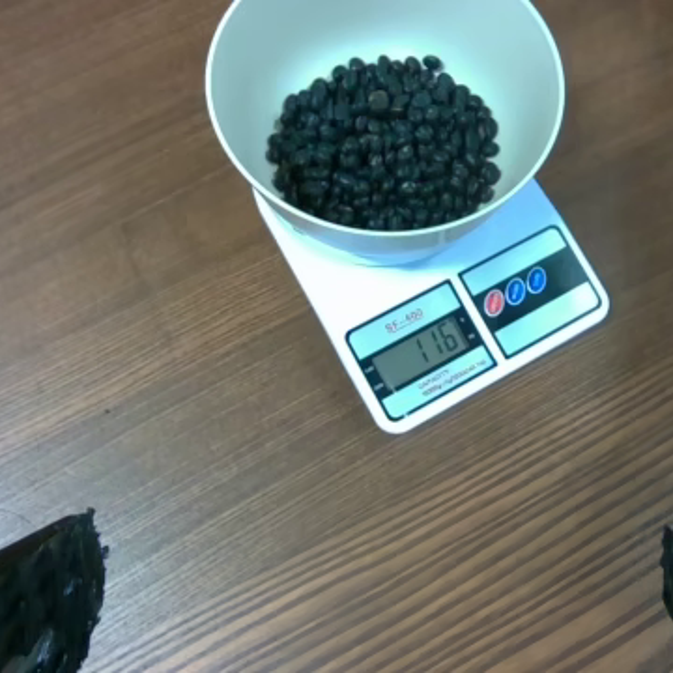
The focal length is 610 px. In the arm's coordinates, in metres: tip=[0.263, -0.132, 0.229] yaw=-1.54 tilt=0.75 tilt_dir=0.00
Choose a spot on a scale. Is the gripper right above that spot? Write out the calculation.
Scale: pixel (443, 320)
Spot straight below the gripper: (386, 528)
Gap right in the picture ≈ 0.030 m
Gap up in the picture ≈ 0.110 m
Picture right, in the arm's axes = (cos(yaw), sin(yaw)) = (cos(-1.54), sin(-1.54)) = (0.031, -1.000)
Picture up, in the arm's axes = (-sin(yaw), cos(yaw)) = (1.000, 0.031)
Move = gap right * picture right + gap up * picture up = 0.030 * (0.031, -1.000) + 0.110 * (1.000, 0.031) = (0.111, -0.027) m
Target = tip + move = (0.263, -0.132) + (0.111, -0.027) = (0.374, -0.159) m
Length of the move = sqrt(0.111^2 + (-0.027)^2) = 0.114 m
Lined up (within 0.02 m)? 0.114 >= 0.02, so no
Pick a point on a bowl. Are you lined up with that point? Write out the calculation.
Bowl: pixel (281, 38)
Spot straight below the gripper: (386, 528)
Gap right in the picture ≈ -0.059 m
Gap up in the picture ≈ 0.248 m
Picture right, in the arm's axes = (cos(yaw), sin(yaw)) = (cos(-1.54), sin(-1.54)) = (0.031, -1.000)
Picture up, in the arm's axes = (-sin(yaw), cos(yaw)) = (1.000, 0.031)
Move = gap right * picture right + gap up * picture up = -0.059 * (0.031, -1.000) + 0.248 * (1.000, 0.031) = (0.246, 0.067) m
Target = tip + move = (0.263, -0.132) + (0.246, 0.067) = (0.509, -0.065) m
Length of the move = sqrt(0.246^2 + 0.067^2) = 0.255 m
Lined up (within 0.02 m)? 0.255 >= 0.02, so no
